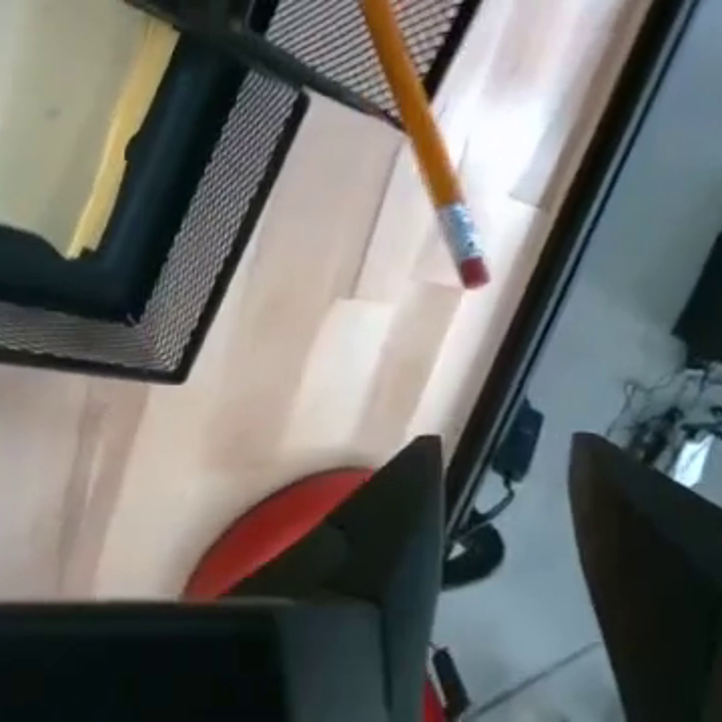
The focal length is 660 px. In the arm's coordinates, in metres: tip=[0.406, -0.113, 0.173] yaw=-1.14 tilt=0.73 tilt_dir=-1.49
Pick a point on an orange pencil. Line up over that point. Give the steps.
Orange pencil: at (392, 37)
Where the gripper would land: (152, 188)
Offset right in the picture ~ 0.041 m
Offset up in the picture ~ 0.054 m
Picture right, in the arm's axes = (cos(yaw), sin(yaw)) = (cos(-1.14), sin(-1.14)) = (0.418, -0.909)
Picture up, in the arm's axes = (-sin(yaw), cos(yaw)) = (0.909, 0.418)
Move = offset right * picture right + offset up * picture up = 0.041 * (0.418, -0.909) + 0.054 * (0.909, 0.418) = (0.066, -0.015) m
New position = tip + move = (0.406, -0.113) + (0.066, -0.015) = (0.472, -0.128) m
Distance to move = sqrt(0.066**2 + (-0.015)**2) = 0.068 m
Lined up to begin with (within 0.02 m)? 0.068 >= 0.02, so no
